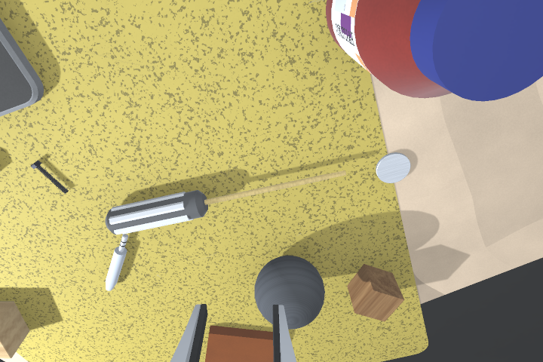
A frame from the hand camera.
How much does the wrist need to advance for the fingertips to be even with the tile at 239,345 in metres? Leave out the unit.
0.073
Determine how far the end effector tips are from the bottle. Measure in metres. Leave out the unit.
0.118
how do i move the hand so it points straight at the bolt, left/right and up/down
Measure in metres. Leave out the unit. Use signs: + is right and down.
[-0.113, -0.024]
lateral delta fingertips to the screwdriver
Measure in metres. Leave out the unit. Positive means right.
-0.036
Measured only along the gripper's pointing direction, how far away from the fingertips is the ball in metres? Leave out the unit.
0.042
